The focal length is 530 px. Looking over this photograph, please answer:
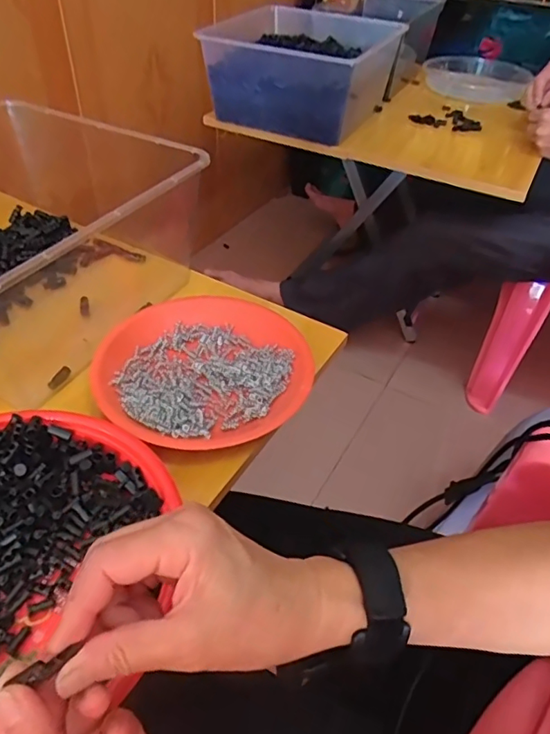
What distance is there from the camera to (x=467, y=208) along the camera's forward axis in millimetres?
933

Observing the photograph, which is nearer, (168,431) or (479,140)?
(168,431)

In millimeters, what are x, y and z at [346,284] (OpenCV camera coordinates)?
(161, -185, 1182)

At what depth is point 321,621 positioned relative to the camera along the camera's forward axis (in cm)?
25.8

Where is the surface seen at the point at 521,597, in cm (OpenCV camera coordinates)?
(13.5, 12.6, 29.2)

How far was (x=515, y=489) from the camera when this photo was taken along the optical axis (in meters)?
0.48

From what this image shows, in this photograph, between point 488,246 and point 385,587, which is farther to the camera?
point 488,246

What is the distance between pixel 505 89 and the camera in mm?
1250

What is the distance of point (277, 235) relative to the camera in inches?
67.68

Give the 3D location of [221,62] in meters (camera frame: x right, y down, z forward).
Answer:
(-0.093, -0.527, 0.909)

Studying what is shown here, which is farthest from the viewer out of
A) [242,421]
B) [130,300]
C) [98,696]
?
[130,300]

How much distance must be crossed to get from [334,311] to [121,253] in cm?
73.5

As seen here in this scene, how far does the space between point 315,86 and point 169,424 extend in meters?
0.67

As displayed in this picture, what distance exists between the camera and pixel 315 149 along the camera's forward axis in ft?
3.07

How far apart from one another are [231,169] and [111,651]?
139.8 centimetres

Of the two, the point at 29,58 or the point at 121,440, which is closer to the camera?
the point at 121,440

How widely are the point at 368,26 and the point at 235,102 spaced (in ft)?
1.08

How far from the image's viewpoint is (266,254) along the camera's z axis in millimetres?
1698

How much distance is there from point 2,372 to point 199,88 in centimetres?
100.5

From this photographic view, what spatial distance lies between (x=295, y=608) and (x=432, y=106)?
111.8 cm

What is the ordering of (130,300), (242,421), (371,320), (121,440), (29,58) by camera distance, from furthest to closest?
1. (371,320)
2. (29,58)
3. (130,300)
4. (242,421)
5. (121,440)

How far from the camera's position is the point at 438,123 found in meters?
1.03

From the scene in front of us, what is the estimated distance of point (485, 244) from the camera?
95.9 cm
